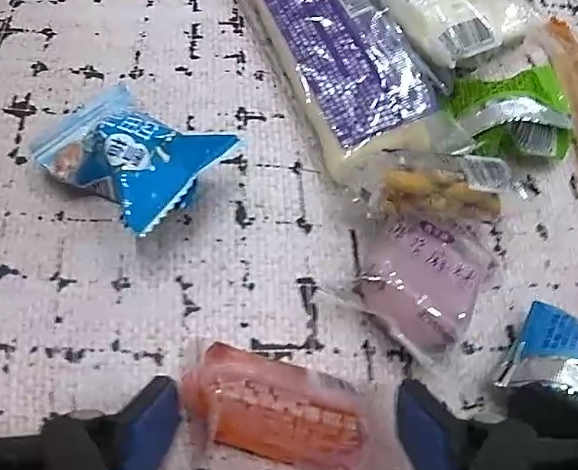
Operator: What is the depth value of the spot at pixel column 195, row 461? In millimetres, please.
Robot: 138mm
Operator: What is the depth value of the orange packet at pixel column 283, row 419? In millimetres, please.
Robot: 139mm
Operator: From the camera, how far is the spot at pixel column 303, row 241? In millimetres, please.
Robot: 190mm
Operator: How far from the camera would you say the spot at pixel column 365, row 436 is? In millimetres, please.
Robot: 149mm
